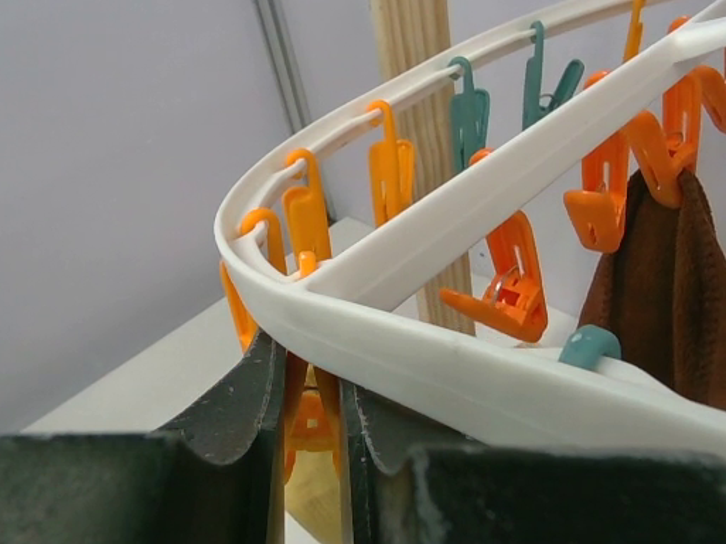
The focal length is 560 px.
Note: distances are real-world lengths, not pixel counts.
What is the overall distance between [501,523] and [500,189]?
0.446 ft

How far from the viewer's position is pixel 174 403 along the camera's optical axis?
2.314ft

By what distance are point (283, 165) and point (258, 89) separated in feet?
2.225

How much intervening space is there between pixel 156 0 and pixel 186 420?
2.476ft

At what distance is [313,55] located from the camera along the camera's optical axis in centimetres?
78.6

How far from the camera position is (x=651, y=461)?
0.036m

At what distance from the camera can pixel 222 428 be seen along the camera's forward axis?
7.9 centimetres

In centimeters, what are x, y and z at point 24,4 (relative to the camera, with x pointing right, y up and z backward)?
(-38.7, 30.5, -60.4)

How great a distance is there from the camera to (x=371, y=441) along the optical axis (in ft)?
0.245

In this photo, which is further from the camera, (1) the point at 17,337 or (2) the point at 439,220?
(1) the point at 17,337

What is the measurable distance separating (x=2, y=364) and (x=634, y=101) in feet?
2.678

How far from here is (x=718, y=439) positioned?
0.245ft

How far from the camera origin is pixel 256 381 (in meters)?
0.099

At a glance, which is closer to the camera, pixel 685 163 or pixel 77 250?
pixel 685 163

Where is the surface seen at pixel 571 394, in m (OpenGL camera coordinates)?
(0.030, -0.018, -0.085)

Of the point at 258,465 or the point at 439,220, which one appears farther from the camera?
the point at 439,220

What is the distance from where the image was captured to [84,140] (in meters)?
0.699

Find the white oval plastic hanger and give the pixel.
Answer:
(446, 363)
